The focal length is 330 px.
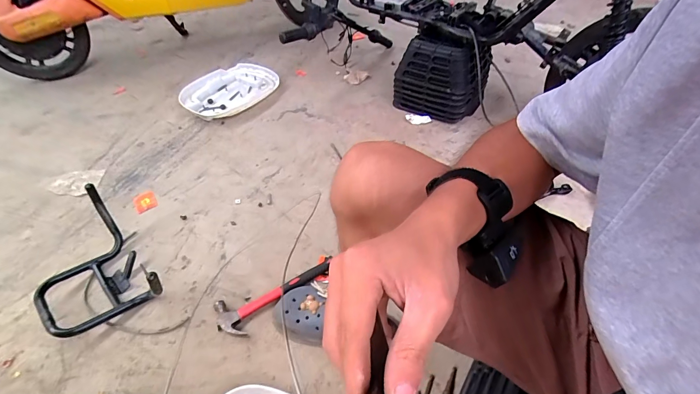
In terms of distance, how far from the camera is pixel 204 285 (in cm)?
77.3

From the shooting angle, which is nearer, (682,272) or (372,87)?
(682,272)

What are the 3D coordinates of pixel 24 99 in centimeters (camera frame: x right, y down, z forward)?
(-124.2, -37.0, 127.2)

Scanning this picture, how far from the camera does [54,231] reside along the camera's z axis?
88.4 cm

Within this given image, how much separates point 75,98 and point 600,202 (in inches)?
66.23

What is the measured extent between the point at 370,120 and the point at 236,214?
571 millimetres

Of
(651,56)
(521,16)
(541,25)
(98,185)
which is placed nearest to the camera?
(651,56)

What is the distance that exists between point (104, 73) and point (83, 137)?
1.249ft

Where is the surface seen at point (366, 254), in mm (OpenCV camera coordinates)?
(10, 34, 198)

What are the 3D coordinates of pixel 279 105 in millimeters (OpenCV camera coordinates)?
(-267, -345, 1260)

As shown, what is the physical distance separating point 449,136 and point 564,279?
82.9 cm

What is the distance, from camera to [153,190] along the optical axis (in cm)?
97.4

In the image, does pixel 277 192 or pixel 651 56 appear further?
pixel 277 192

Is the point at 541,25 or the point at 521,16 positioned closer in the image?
the point at 521,16

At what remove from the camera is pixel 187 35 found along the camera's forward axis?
5.347 feet

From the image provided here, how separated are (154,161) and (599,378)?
3.829 feet

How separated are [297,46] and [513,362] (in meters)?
1.397

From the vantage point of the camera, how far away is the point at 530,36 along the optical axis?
36.72 inches

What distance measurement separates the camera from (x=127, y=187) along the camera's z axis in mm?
982

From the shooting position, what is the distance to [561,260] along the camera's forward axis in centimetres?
33.4

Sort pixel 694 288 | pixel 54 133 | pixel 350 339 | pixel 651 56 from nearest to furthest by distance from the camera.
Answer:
pixel 350 339 → pixel 651 56 → pixel 694 288 → pixel 54 133

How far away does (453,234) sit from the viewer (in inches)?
9.26

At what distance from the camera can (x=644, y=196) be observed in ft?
0.754
